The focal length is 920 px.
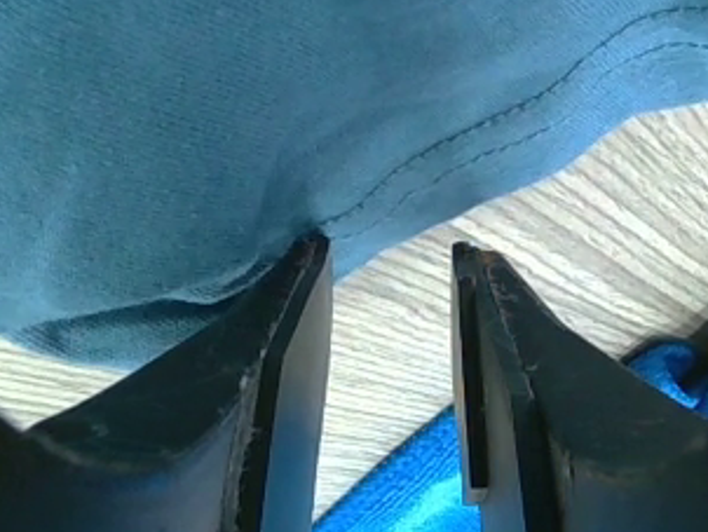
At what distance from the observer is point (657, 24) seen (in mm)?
130

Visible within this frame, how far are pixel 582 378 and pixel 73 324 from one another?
0.08 metres

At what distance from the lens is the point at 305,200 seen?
0.14 metres

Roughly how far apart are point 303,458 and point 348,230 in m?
0.04

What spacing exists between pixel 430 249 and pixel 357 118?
45 millimetres

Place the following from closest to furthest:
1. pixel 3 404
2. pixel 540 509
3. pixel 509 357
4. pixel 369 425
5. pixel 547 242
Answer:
pixel 540 509, pixel 509 357, pixel 3 404, pixel 547 242, pixel 369 425

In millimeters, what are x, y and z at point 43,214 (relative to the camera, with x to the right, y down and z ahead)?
(-38, -6, 114)

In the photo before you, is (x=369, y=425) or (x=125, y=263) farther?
(x=369, y=425)

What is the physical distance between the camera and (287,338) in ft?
0.33

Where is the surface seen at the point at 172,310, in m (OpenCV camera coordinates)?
(-0.027, 0.006, 0.143)

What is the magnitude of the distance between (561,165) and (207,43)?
0.07 m

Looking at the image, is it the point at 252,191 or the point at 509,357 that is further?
the point at 252,191

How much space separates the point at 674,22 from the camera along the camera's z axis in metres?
0.13

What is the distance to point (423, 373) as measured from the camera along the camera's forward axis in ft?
0.67

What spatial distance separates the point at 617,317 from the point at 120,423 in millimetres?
162

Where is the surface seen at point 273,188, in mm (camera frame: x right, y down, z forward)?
(-11, -11, 130)

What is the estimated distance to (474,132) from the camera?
5.46 inches

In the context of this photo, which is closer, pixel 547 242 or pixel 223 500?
pixel 223 500

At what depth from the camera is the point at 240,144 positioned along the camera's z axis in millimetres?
120

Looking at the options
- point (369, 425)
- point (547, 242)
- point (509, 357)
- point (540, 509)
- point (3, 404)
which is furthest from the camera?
point (369, 425)

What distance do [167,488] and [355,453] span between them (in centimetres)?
17.2

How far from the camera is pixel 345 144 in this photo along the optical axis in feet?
0.43

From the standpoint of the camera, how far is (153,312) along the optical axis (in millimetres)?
142
